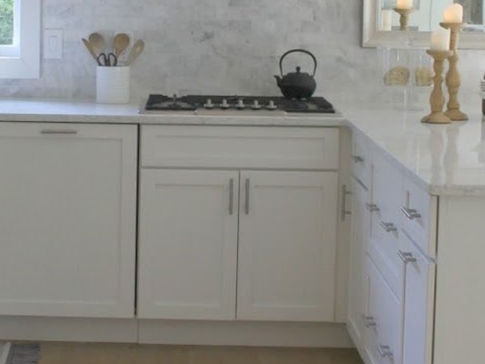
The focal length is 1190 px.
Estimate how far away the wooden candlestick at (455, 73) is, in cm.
432.8
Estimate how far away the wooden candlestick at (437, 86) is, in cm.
426.6
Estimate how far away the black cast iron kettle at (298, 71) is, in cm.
468.4
